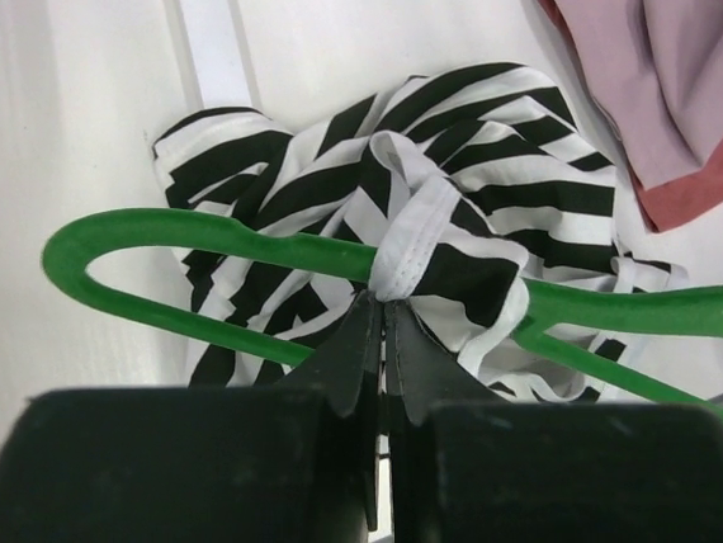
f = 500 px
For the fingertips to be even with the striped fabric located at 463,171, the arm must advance 163 mm.
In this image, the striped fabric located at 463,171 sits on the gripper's right.
